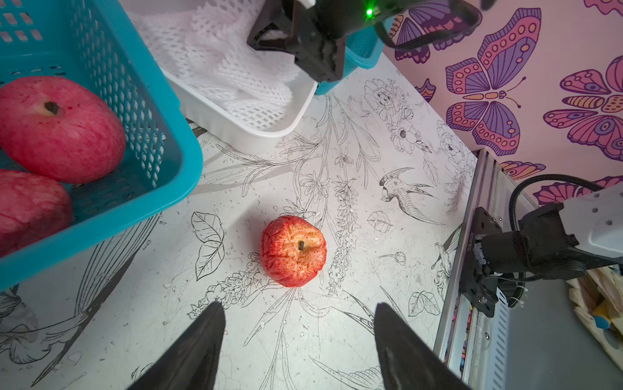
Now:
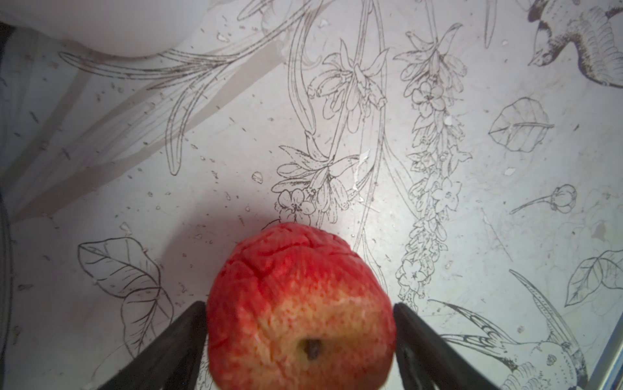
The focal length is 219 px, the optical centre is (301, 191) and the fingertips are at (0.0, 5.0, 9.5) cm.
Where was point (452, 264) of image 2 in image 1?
[354, 274]
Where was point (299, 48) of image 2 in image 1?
[299, 168]
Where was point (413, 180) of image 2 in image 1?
[337, 229]
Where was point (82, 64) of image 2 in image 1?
[222, 149]
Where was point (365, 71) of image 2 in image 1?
[321, 183]
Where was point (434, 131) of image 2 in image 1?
[346, 212]
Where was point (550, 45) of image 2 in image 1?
[388, 195]
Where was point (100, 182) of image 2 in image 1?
[213, 190]
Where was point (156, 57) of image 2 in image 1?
[248, 155]
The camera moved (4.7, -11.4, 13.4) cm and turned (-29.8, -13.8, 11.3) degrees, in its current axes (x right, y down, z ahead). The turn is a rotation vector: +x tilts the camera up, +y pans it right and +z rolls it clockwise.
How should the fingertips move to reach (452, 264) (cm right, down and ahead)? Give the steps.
In image 1: (354, 274)
Lens distortion: small
Corrected for the turn = (354, 274) rotated by (29.8, 13.8, -11.3) degrees = (416, 140)
Disparity in y = 140 − 264 = -124 px
Pixels from centre = 140 − 191 = -51 px
Depth = (focal length × move down − pixels from centre × move ahead) / disparity = (219 × (-11.4) − (-51) × 13.4) / (-124) = (-2496.6 − (-683.4)) / (-124) = -1813.2 / (-124) = 14.6 cm
Right of the camera ≈ 10.1 cm
Down from the camera ≈ 4.6 cm
Offset = (right, down, depth) − fingertips = (10.1, 4.6, 14.6) − (0.0, 5.0, 9.5) = (10.1, -0.4, 5.1) cm
Would closing now pinch that exact spot? no
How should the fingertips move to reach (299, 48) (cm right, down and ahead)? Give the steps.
In image 1: (299, 168)
Lens distortion: small
Corrected for the turn = (299, 168) rotated by (29.8, 13.8, -11.3) degrees = (340, 26)
Disparity in x = 340 − 299 = 41 px
Pixels from centre = 340 − 301 = 39 px
Depth = (focal length × move right − pixels from centre × move ahead) / disparity = (219 × 4.7 − 39 × 13.4) / 41 = (1029.3 − 522.6) / 41 = 506.7 / 41 = 12.4 cm
Right of the camera ≈ -0.1 cm
Down from the camera ≈ -7.6 cm
Offset = (right, down, depth) − fingertips = (-0.1, -7.6, 12.4) − (0.0, 5.0, 9.5) = (-0.1, -12.6, 2.9) cm
Would closing now pinch that exact spot? no
